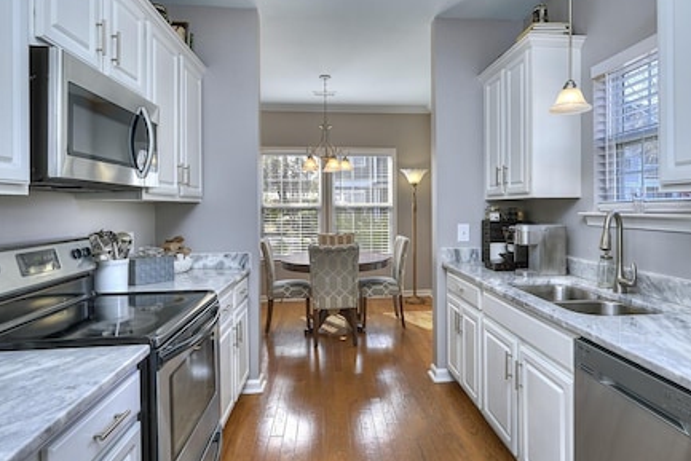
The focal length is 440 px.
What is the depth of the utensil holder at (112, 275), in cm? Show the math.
Edges: (94, 275), (129, 275)
Real size ≈ 17.3 cm
Apparent size = 129 - 94 = 35 px
Depth = focal length * real size / apparent size = 440 * 17.3 / 35 = 217.5 cm
